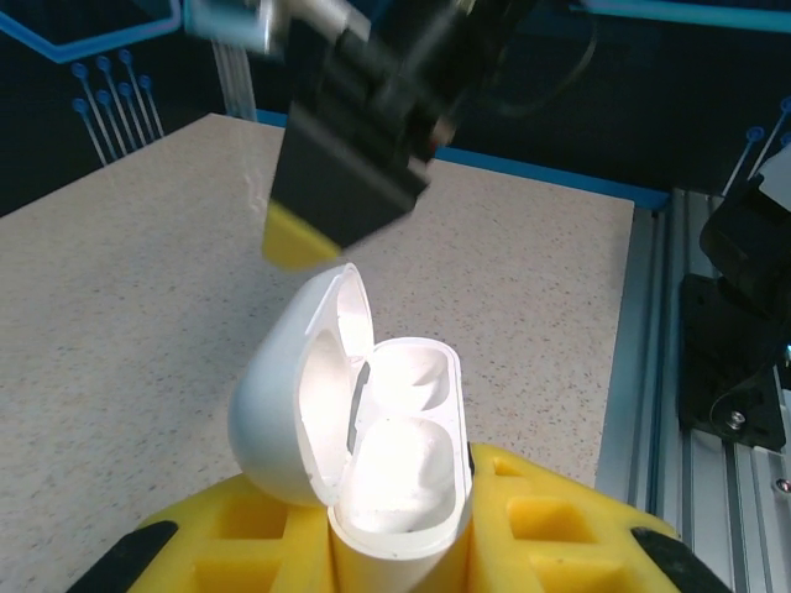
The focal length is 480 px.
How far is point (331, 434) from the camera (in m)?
0.074
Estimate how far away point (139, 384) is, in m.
0.393
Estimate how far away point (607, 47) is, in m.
0.597
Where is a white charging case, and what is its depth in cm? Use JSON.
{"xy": [388, 472], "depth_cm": 7.6}
